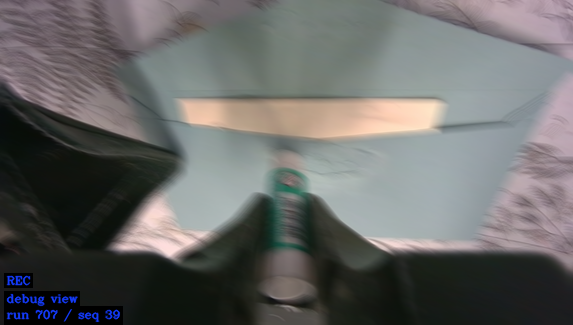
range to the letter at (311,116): 16.1 centimeters
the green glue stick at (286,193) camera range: 13.9 centimeters
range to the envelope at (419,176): 17.8 centimeters
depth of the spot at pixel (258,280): 10.4 centimeters
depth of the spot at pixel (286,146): 17.3 centimeters
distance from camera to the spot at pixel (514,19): 12.6 centimeters
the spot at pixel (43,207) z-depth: 10.8 centimeters
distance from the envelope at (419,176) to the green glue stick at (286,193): 9.0 centimeters
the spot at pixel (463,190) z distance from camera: 18.2 centimeters
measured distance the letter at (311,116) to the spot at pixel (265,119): 2.6 centimeters
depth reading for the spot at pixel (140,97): 16.3 centimeters
